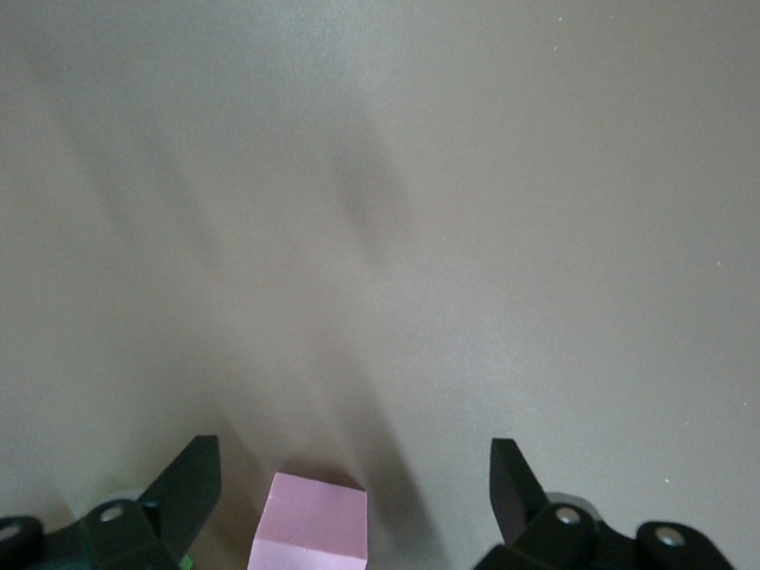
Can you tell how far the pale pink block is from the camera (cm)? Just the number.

25.9

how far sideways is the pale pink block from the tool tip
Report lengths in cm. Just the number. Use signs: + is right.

-3.1

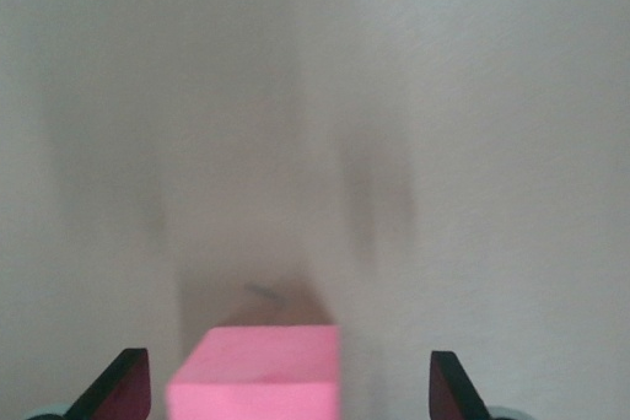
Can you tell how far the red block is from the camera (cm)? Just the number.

16.5

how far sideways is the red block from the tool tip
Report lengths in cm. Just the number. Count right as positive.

-1.2

